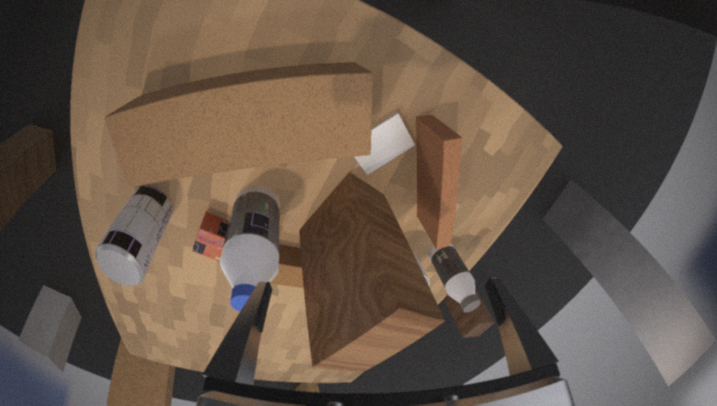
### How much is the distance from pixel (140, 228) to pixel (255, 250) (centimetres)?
14.6 centimeters.

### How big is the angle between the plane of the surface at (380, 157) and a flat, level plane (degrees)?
0 degrees.

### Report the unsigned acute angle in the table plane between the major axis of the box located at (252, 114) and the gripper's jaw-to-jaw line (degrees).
1 degree.

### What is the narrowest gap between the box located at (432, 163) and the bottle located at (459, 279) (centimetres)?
7.7 centimeters.

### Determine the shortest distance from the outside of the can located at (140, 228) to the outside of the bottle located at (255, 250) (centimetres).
9.2 centimeters.

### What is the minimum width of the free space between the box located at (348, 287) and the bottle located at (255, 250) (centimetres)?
4.1 centimeters.

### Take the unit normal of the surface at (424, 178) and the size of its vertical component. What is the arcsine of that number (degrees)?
0 degrees.

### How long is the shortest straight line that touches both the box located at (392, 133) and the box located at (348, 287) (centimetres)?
1.2 centimeters.

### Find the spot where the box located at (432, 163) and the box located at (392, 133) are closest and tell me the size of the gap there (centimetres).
0.6 centimeters.

